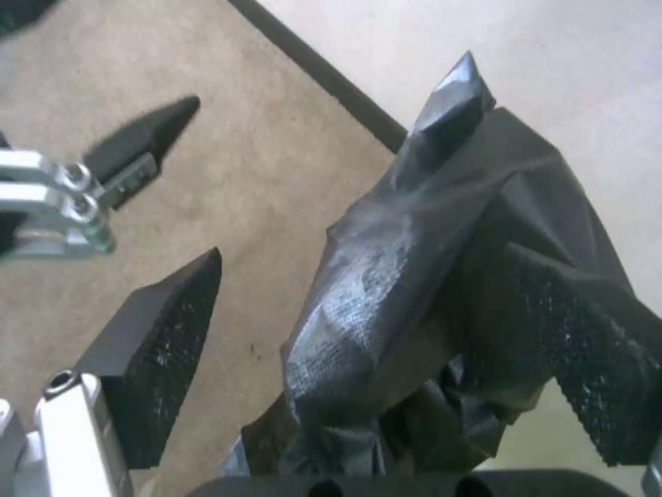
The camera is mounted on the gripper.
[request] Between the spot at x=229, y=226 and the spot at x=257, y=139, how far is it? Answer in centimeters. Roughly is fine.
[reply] Just about 18 centimetres.
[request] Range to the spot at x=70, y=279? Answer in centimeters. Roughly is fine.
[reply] 55 centimetres.
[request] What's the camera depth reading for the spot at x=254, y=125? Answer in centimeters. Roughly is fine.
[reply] Its depth is about 73 centimetres.
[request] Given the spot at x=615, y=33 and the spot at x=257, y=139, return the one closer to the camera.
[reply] That would be the spot at x=615, y=33.
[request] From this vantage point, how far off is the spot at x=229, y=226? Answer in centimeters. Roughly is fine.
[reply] About 61 centimetres from the camera.
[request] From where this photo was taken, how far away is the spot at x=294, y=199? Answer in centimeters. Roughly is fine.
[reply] About 64 centimetres from the camera.
